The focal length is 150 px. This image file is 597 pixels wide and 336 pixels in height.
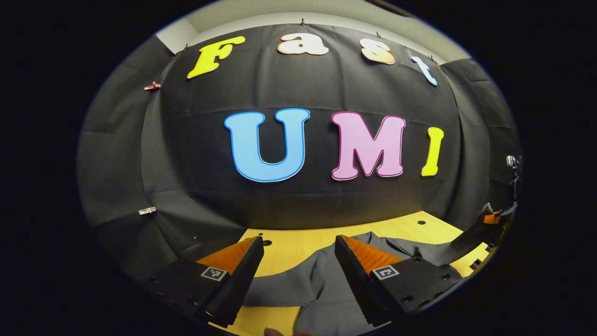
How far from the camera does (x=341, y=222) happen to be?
27.29 inches

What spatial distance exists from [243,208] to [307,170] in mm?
363

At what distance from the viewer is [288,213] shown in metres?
0.669

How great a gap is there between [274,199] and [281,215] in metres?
0.109

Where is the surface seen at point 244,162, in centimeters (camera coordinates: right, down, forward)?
(-21.8, -4.1, 57.0)

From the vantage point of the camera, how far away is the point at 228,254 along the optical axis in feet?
0.316

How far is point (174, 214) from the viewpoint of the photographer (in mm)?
518

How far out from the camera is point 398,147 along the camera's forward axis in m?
0.558

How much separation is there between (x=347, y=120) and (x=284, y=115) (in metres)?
0.245

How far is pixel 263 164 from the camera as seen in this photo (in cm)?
57.8

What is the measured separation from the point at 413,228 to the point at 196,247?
1172 millimetres

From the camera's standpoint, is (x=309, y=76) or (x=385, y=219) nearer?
(x=309, y=76)

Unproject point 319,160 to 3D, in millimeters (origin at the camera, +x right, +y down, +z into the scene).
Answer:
(85, -51, 590)

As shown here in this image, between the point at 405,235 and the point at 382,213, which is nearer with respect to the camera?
the point at 405,235

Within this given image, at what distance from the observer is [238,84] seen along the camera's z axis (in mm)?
483

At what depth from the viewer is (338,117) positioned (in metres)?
0.534

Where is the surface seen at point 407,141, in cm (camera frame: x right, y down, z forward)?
(51.3, -16.0, 55.5)

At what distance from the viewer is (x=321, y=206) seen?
0.659m

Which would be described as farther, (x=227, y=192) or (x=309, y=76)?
(x=227, y=192)

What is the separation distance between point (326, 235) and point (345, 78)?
82.1cm

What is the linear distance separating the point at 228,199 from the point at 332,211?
0.487 metres
